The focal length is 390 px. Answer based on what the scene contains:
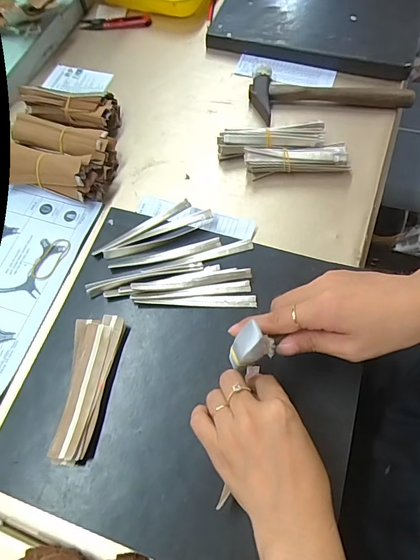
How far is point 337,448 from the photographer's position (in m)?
0.34

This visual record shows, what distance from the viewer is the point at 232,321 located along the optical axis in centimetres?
38.5

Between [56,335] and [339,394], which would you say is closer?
[339,394]

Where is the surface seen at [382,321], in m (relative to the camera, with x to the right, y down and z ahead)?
(0.122, 0.029, 0.274)

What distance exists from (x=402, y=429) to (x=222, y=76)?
0.52 metres

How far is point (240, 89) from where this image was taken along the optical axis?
0.55 meters

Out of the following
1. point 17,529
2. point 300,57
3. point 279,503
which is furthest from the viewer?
point 300,57

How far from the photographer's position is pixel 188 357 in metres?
0.38

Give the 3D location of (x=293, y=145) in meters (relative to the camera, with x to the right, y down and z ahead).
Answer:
(0.104, -0.167, 0.484)

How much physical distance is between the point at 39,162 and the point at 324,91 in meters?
0.38

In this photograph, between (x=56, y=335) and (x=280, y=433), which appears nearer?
(x=280, y=433)

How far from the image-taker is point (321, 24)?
57.4cm

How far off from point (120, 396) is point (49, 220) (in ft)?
0.80

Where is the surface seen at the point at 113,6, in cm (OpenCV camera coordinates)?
(-16.1, -45.5, 64.5)

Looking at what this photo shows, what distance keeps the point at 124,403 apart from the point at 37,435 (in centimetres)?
8.3

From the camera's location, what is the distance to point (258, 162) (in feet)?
1.54

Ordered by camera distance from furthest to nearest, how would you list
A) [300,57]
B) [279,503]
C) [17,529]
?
[300,57] > [17,529] > [279,503]

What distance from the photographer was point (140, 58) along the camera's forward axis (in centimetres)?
59.0

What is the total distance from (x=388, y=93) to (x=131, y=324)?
17.68 inches

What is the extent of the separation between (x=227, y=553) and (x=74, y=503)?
0.13 metres

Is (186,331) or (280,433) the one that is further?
(186,331)

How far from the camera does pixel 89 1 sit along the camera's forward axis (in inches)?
25.49

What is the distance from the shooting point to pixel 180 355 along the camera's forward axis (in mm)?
376
